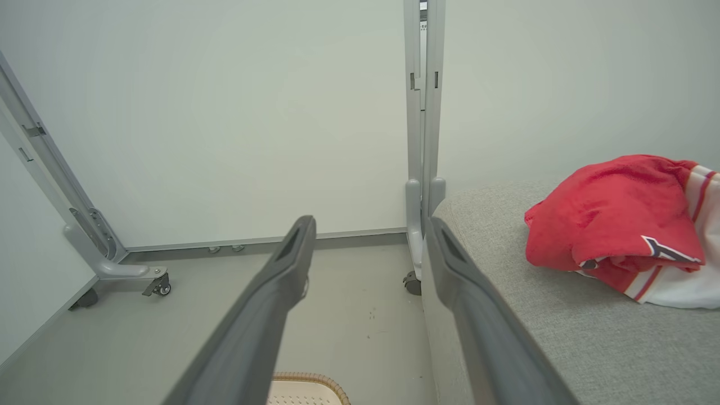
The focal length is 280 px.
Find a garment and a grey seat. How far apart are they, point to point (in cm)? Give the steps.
Garment: at (623, 225), depth ≈ 20.5 cm
Grey seat: at (633, 352), depth ≈ 20.4 cm
Difference in the image plane ≈ 9.9 cm
Depth difference = 20.5 - 20.4 = 0.1 cm
Total distance = sqrt(difference in the image plane^2 + depth difference^2) = sqrt(9.9^2 + 0.1^2) = 9.9 cm
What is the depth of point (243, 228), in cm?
85.5
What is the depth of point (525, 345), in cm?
6.0
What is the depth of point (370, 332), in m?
0.64
